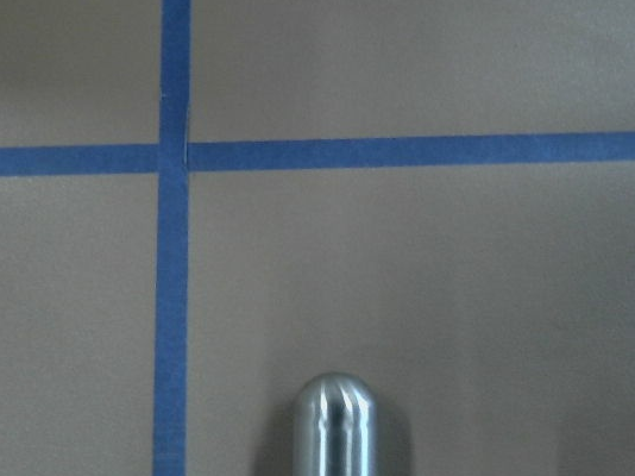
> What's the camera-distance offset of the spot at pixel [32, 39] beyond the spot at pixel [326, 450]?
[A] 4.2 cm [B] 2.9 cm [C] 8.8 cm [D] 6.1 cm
A
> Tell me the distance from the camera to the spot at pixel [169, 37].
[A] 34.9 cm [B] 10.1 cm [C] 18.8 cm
C
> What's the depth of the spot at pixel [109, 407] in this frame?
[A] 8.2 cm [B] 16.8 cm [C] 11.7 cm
B
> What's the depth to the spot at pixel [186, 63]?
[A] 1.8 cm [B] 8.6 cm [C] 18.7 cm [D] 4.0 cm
C
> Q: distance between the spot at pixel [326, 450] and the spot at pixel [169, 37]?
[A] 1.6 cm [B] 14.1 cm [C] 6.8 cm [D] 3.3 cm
B
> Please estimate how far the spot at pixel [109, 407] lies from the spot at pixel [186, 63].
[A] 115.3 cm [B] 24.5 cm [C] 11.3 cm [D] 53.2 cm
C
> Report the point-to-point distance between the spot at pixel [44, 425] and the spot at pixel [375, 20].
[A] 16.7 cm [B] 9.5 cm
A
